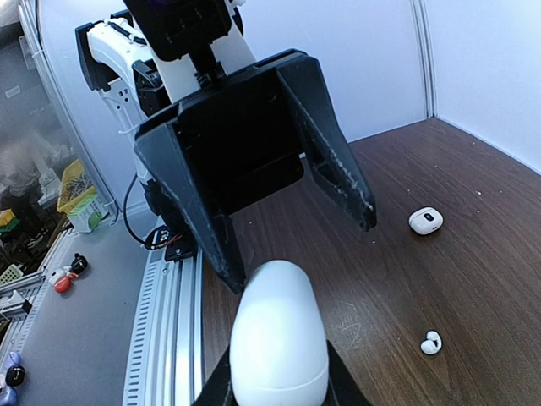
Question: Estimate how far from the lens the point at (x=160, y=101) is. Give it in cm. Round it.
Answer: Around 23 cm

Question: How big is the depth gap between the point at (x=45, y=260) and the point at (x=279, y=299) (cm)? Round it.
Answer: Around 62 cm

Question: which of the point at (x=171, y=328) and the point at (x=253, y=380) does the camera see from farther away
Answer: The point at (x=171, y=328)

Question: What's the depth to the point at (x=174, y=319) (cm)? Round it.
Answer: Around 41 cm

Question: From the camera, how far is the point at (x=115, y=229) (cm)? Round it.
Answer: Around 71 cm

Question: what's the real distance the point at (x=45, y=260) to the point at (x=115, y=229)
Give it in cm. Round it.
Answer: Around 30 cm

